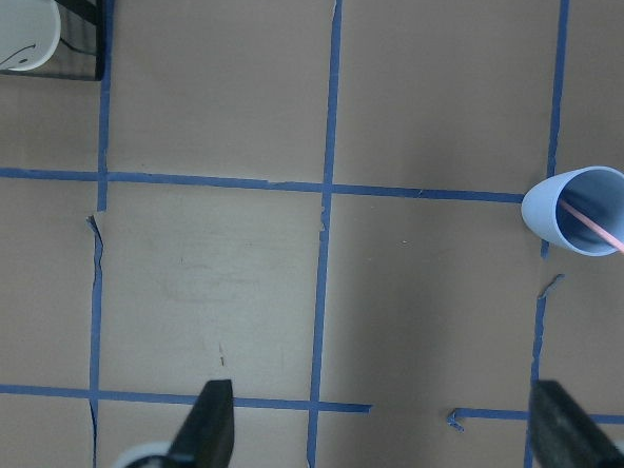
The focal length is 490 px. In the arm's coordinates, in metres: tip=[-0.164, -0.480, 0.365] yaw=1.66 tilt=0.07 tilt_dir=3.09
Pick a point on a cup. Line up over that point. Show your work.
Cup: at (598, 191)
Where the gripper would land: (348, 256)
Offset right in the image ≈ 0.240 m
Offset up in the image ≈ 0.068 m
Image right, in the arm's axes = (cos(yaw), sin(yaw)) = (cos(1.66), sin(1.66)) = (-0.089, 0.996)
Image up, in the arm's axes = (-sin(yaw), cos(yaw)) = (-0.996, -0.089)
Move = offset right × image right + offset up × image up = 0.240 × (-0.089, 0.996) + 0.068 × (-0.996, -0.089) = (-0.089, 0.233) m
New position = tip + move = (-0.164, -0.480) + (-0.089, 0.233) = (-0.253, -0.247) m
Length of the move = √((-0.089)² + 0.233²) = 0.249 m
Lined up before moving (within 0.02 m)? 0.249 ≥ 0.02, so no
